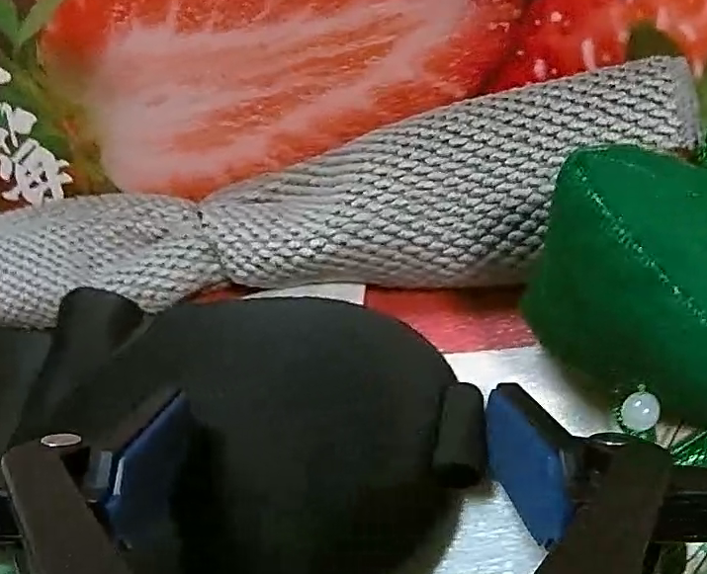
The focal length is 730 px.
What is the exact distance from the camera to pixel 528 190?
0.579ft

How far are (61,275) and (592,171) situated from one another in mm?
170

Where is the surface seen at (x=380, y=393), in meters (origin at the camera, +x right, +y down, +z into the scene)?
(0.006, 0.023, 0.160)

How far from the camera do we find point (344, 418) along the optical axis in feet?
0.504

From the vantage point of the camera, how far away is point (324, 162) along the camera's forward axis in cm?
21.5

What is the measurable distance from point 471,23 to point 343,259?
0.237 feet

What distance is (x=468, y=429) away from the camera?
14.2 cm

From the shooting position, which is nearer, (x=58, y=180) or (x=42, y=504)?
(x=42, y=504)

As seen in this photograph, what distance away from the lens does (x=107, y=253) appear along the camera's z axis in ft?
0.767

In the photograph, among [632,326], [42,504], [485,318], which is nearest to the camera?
[42,504]

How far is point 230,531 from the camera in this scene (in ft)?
0.443

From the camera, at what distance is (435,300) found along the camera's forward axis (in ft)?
0.660

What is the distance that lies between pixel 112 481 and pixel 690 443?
11.0 centimetres

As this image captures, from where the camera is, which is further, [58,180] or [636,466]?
[58,180]

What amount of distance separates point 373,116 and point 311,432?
0.338ft

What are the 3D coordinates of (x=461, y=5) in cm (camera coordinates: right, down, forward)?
(2.9, -7.3, 18.3)

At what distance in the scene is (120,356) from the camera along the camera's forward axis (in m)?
0.180

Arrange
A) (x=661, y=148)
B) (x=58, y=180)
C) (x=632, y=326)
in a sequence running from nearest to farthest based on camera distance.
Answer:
(x=632, y=326), (x=661, y=148), (x=58, y=180)

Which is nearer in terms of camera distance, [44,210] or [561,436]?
[561,436]

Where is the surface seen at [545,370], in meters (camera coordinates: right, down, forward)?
(0.046, 0.020, 0.173)

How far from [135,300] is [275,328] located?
0.206 feet

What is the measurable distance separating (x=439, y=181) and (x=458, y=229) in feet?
0.043

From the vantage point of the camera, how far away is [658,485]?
8.3 centimetres
